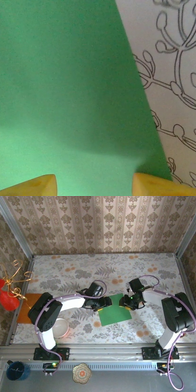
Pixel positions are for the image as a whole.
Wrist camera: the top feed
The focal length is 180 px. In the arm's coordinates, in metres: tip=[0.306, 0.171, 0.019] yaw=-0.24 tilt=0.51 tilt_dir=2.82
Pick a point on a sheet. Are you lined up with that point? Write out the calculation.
Sheet: at (58, 94)
Going straight down, the gripper lands at: (104, 169)
Error right in the picture ≈ -0.026 m
Error up in the picture ≈ 0.040 m
Picture right, in the arm's axes = (cos(yaw), sin(yaw)) = (cos(-0.24), sin(-0.24)) = (0.971, -0.238)
Picture up, in the arm's axes = (-sin(yaw), cos(yaw)) = (0.238, 0.971)
Move = error right * picture right + error up * picture up = -0.026 * (0.971, -0.238) + 0.040 * (0.238, 0.971) = (-0.016, 0.045) m
New position = tip + move = (0.306, 0.171) + (-0.016, 0.045) = (0.290, 0.216) m
Distance to move = sqrt((-0.016)^2 + 0.045^2) = 0.048 m
Lined up (within 0.02 m)? 0.048 >= 0.02, so no
